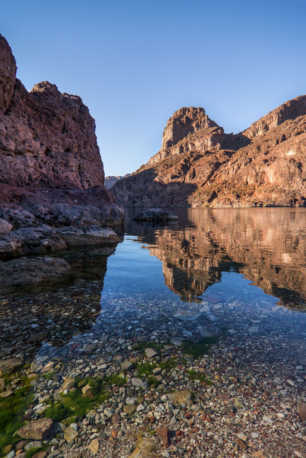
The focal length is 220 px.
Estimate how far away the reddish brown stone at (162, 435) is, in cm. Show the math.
Endpoints: (157, 428), (166, 446)
Real size ≈ 26.0 cm
Apparent size = √((166 - 157)² + (446 - 428)²) = 20 px
Distance = focal length · real size / apparent size = 220 · 26.0 / 20 = 286.0 cm
